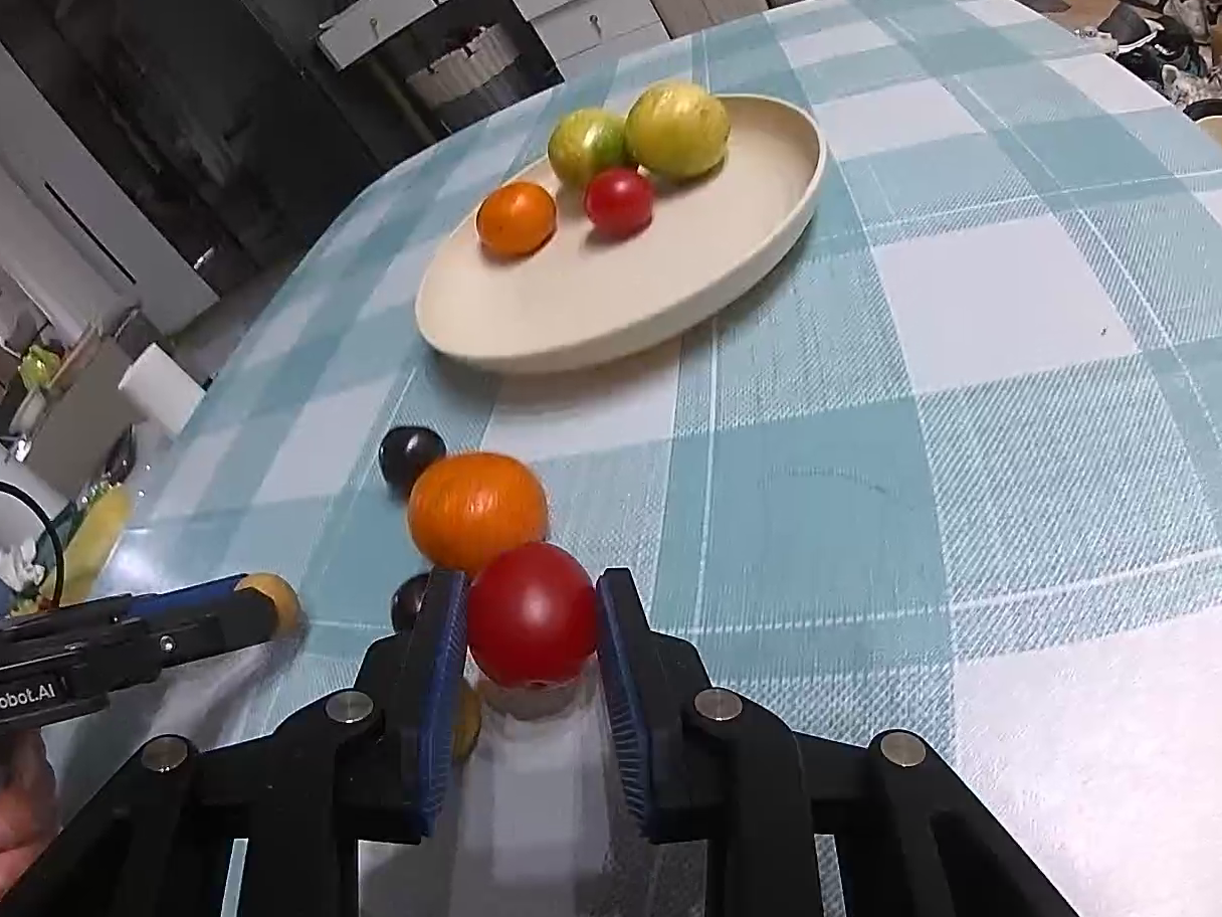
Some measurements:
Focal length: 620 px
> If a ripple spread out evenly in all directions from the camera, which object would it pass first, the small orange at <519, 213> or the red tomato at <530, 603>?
The red tomato
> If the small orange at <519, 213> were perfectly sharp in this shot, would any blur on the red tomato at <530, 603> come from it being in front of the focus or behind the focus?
In front of the focus
